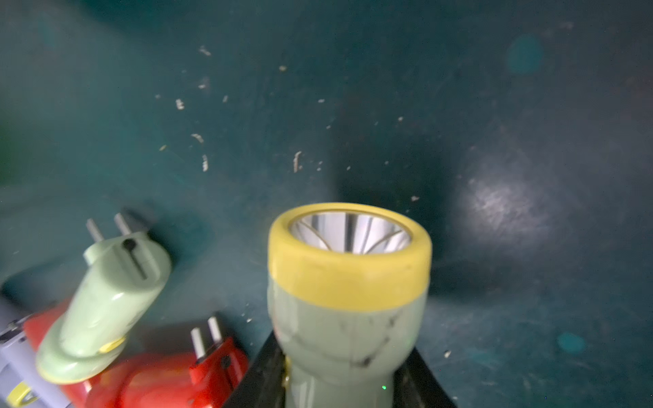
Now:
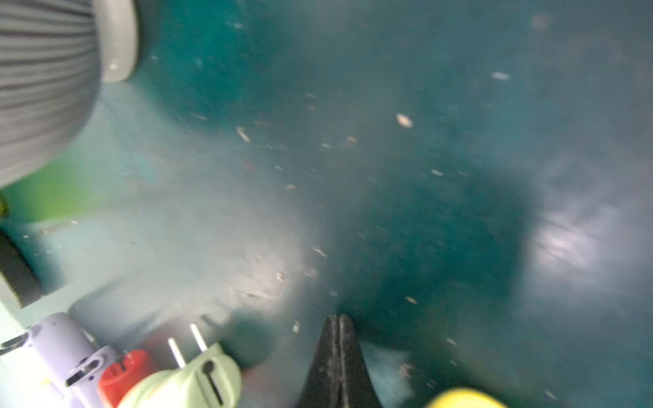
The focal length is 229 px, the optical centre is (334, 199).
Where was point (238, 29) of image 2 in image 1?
out of view
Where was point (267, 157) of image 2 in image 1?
out of view
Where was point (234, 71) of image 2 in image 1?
out of view
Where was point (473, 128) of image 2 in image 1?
out of view
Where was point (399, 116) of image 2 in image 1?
out of view
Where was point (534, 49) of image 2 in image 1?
out of view
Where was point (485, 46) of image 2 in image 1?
out of view
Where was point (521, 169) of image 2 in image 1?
out of view
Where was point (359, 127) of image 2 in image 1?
out of view
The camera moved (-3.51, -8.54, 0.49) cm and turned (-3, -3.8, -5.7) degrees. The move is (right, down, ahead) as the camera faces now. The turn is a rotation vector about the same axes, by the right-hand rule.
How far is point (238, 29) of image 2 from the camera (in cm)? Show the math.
Match in image 1: out of view, so can't triangulate
Depth by eye ≈ 7.2 cm
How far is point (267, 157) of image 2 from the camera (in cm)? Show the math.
Match in image 1: out of view, so can't triangulate
Depth by eye ≈ 8.4 cm
